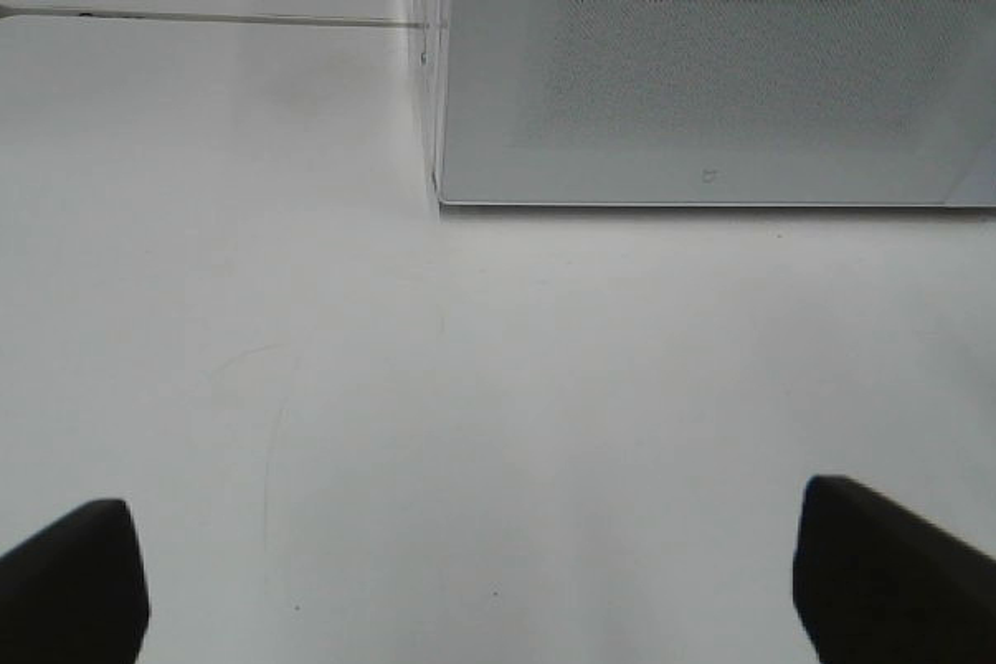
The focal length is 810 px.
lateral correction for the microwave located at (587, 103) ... right
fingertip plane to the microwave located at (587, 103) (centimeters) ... 39.5
